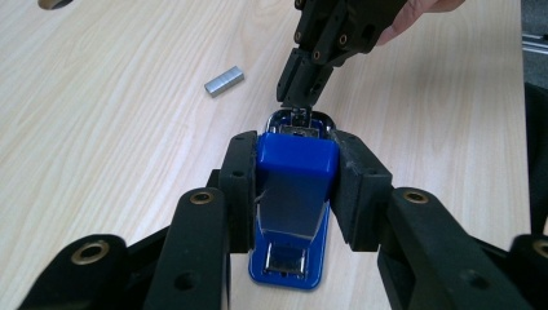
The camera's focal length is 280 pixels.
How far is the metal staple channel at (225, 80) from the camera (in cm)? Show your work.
True size ≈ 3.6 cm
Endpoints: (208, 91), (241, 71)
Apparent size = √((241 − 208)² + (91 − 71)²) = 39 px
Distance from the camera = focal length × true size / apparent size = 280 × 3.6 / 39 = 25.8 cm
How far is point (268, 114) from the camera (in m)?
0.248
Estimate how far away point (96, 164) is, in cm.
23.8
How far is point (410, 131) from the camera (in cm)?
23.1
